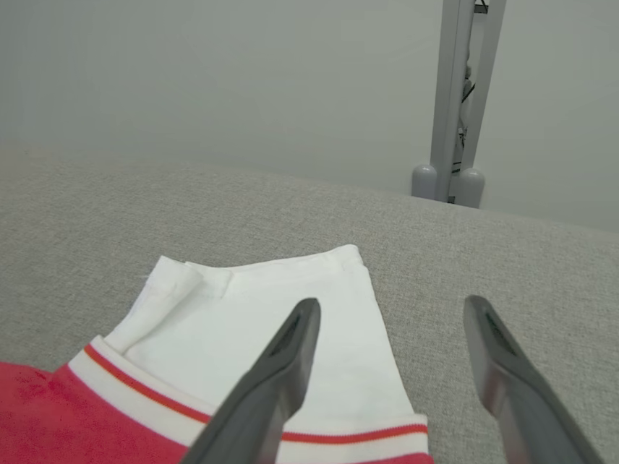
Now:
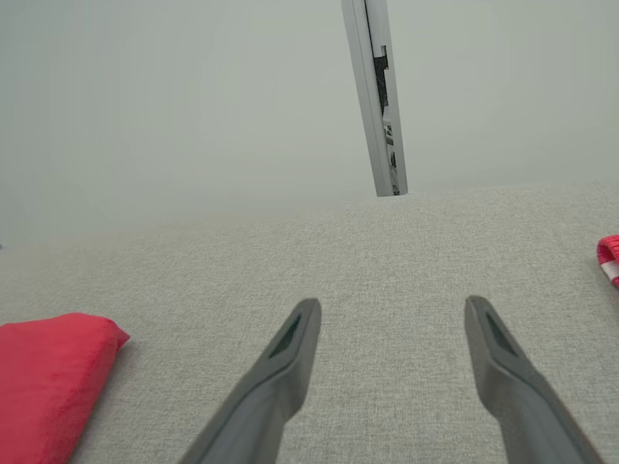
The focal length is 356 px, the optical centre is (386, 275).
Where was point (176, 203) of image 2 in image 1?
[174, 108]
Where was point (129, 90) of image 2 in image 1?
out of view
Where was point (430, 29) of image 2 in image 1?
out of view
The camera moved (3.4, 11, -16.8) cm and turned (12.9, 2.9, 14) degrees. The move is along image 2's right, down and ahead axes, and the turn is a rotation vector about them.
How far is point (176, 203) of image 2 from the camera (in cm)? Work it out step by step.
Same point in image 1: (174, 108)
Lens distortion: small
Corrected for the turn = (174, 108) rotated by (-12.9, -2.9, -14) degrees = (139, 248)
Shift in y = 248 − 203 = 45 px
Pixels from centre = 248 − 275 = -27 px
Depth = (focal length × move down − pixels from centre × move ahead) ÷ shift = (356 × 11 − (-27) × (-16.8)) ÷ 45 = (3916 − 453.6) ÷ 45 = 3462.4 ÷ 45 = 76.9 cm
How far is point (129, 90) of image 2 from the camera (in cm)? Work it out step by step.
Same point in image 1: out of view, so can't triangulate
Depth by eye ≈ 65.6 cm
